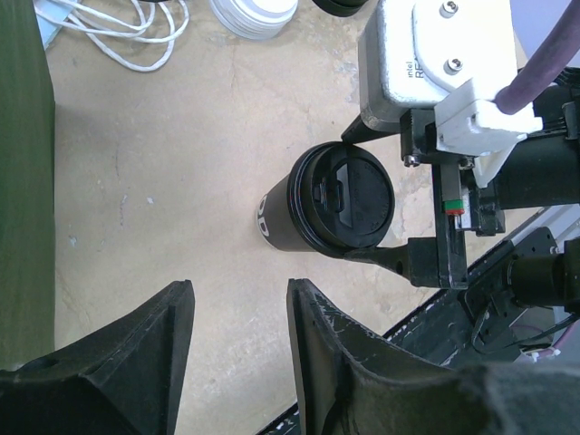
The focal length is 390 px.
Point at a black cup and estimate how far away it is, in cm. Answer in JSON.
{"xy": [324, 213], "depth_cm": 27.3}
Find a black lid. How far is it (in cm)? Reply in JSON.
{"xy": [345, 186], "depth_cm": 28.6}
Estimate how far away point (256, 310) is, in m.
0.369
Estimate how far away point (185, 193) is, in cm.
35.9
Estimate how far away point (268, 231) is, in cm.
34.5
